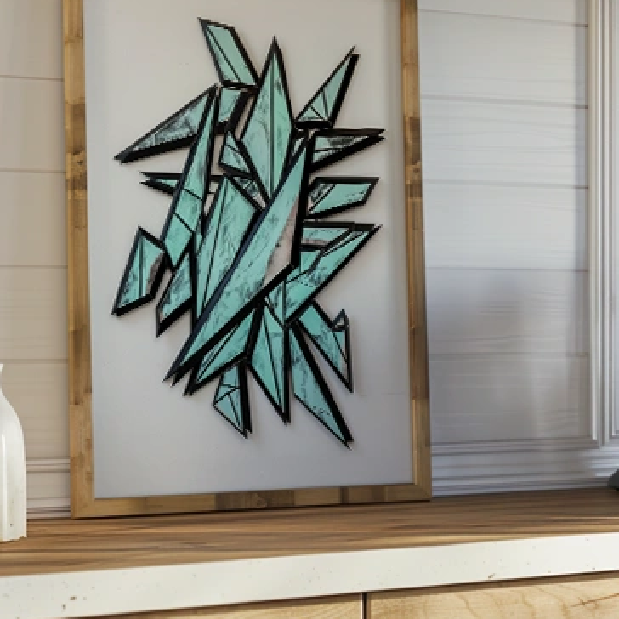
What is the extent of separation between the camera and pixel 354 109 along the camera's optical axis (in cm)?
227

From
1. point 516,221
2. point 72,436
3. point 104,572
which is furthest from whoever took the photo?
point 516,221

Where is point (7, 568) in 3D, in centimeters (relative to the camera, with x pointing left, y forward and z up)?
(33, 157, -28)

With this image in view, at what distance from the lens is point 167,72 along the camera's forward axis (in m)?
2.15

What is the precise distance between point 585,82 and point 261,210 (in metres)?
0.67

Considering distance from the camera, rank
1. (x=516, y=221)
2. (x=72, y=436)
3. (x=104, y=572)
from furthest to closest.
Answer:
1. (x=516, y=221)
2. (x=72, y=436)
3. (x=104, y=572)

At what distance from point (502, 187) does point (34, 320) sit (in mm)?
825

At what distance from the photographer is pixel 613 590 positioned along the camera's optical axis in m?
1.87

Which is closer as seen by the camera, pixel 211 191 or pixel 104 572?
pixel 104 572

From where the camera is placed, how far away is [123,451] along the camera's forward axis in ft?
6.84

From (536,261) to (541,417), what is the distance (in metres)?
0.27

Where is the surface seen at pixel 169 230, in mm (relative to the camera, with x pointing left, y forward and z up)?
(207, 2133, 117)

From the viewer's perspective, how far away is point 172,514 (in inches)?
81.9

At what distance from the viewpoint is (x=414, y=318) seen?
228 cm

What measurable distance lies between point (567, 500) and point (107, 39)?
3.25 ft

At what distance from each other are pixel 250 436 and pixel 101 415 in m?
0.23

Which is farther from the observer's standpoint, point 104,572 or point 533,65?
point 533,65

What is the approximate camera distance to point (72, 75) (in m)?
2.08

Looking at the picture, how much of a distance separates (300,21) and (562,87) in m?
0.51

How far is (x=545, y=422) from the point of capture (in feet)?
8.06

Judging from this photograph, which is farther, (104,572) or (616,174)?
(616,174)

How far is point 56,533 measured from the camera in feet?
6.25

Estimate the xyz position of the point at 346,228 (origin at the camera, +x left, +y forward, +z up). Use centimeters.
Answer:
(-6, 224, 13)
